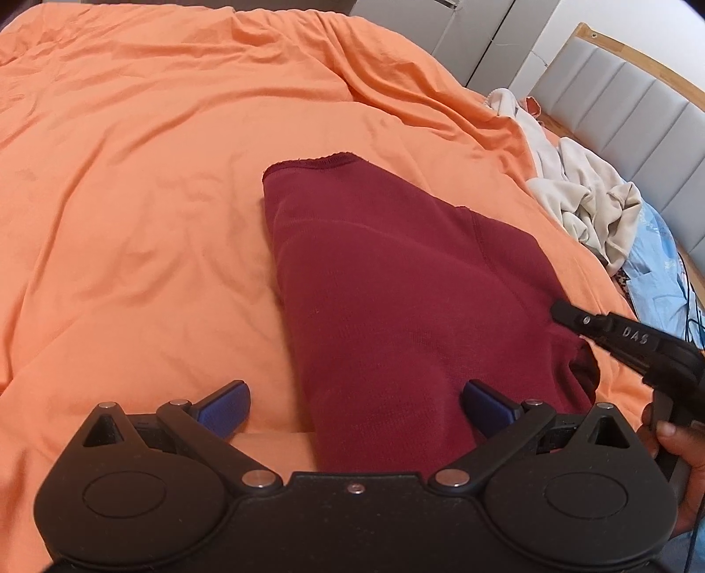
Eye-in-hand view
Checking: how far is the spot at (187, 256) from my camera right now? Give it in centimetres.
19.7
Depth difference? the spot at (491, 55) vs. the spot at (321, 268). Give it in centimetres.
114.2
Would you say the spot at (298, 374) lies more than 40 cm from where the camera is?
No
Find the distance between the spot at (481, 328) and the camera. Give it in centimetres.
18.0
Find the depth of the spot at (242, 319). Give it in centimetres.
18.3
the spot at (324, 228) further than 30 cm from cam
No
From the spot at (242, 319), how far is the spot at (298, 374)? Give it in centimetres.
4.7
